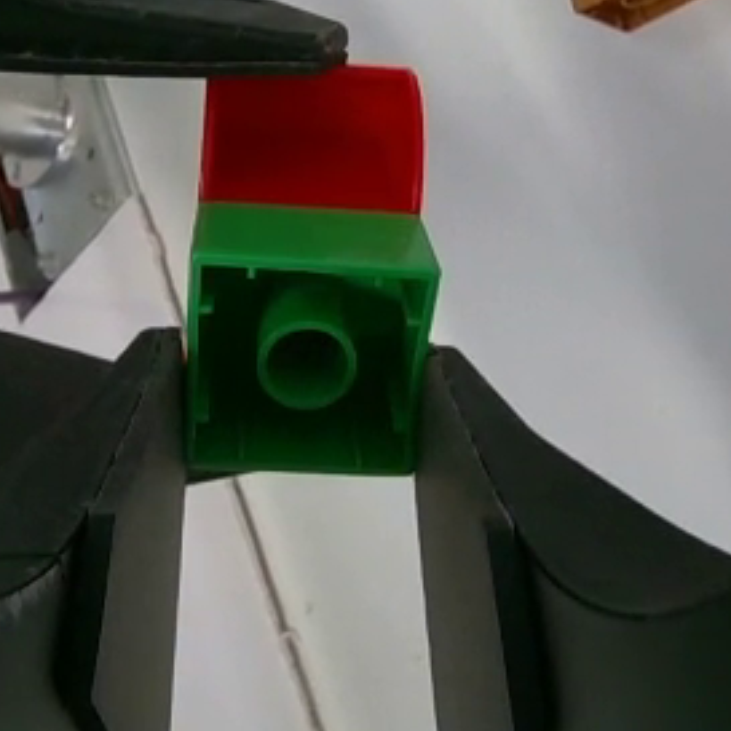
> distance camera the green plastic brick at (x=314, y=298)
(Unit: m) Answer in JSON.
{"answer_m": 0.137}
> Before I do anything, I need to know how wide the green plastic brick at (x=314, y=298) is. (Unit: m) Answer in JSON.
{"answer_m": 0.031}
